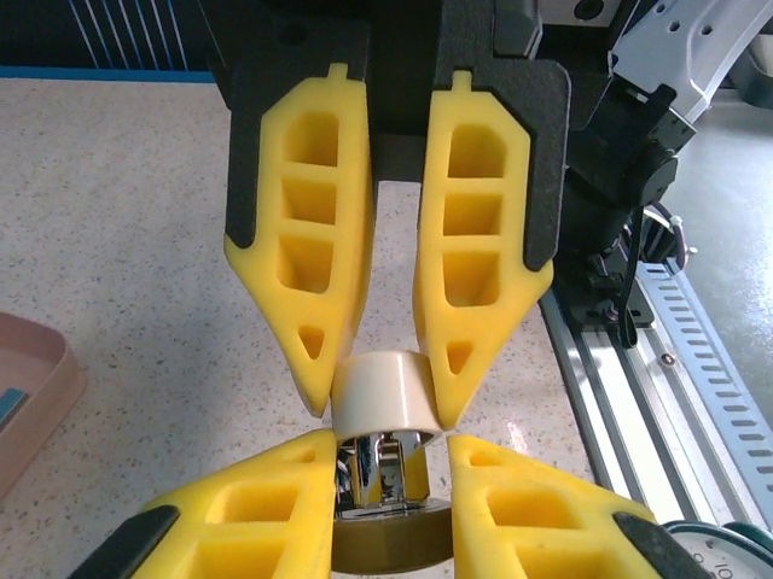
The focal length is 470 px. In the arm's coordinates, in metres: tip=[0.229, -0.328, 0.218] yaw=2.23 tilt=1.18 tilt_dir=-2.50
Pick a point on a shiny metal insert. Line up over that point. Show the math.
Shiny metal insert: at (385, 468)
Going straight down, the gripper lands at: (392, 461)
Error right in the picture ≈ -0.001 m
Error up in the picture ≈ -0.003 m
Picture right, in the arm's axes = (cos(yaw), sin(yaw)) = (cos(2.23), sin(2.23)) = (-0.612, 0.790)
Picture up, in the arm's axes = (-sin(yaw), cos(yaw)) = (-0.790, -0.612)
Move = error right · picture right + error up · picture up = -0.001 · (-0.612, 0.790) + (-0.003) · (-0.790, -0.612) = (0.003, 0.001) m
Target = tip + move = (0.229, -0.328) + (0.003, 0.001) = (0.232, -0.327) m
Distance to move = √(0.003² + 0.001²) = 0.003 m
Lined up before the move (within 0.02 m)? 0.003 < 0.02, so yes
